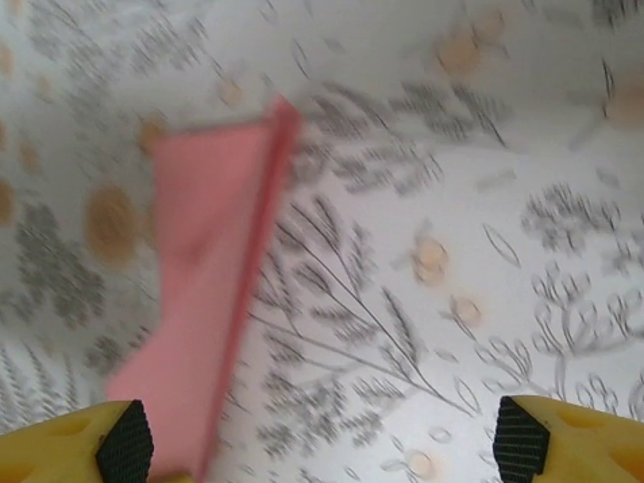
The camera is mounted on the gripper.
1. Which is nearest the camera out of the point at (85, 296) and the point at (473, 112)?
the point at (473, 112)
2. what is distance of the point at (631, 437) to the camera
[m]
around 0.074 metres
3. Between the point at (635, 312) and the point at (85, 296), what's the distance, in m?
around 0.241 metres
